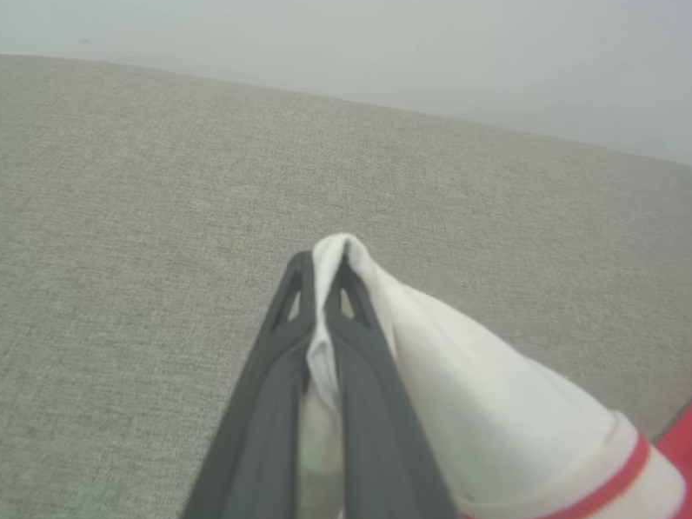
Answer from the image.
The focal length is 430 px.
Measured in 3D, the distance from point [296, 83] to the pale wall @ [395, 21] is 6.2 inches.
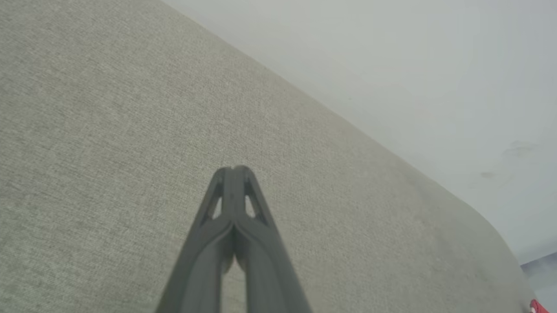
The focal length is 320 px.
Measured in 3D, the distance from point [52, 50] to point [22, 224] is 5.5 inches.
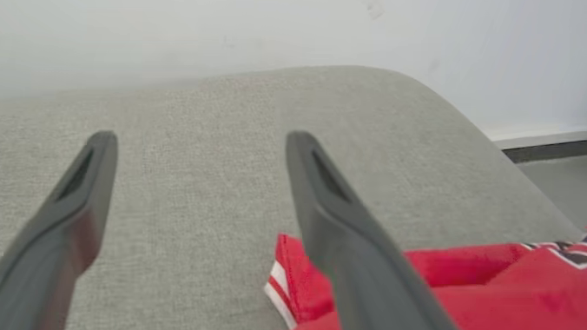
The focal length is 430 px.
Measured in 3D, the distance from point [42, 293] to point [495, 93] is 31.0 inches.
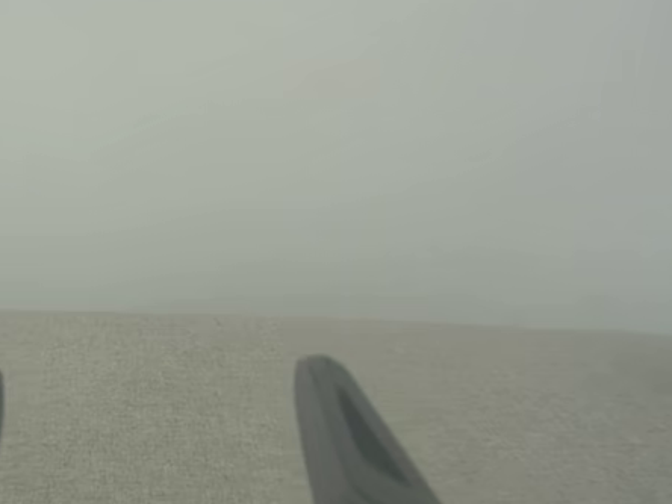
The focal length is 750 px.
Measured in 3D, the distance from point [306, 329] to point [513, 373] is 5.0 inches.
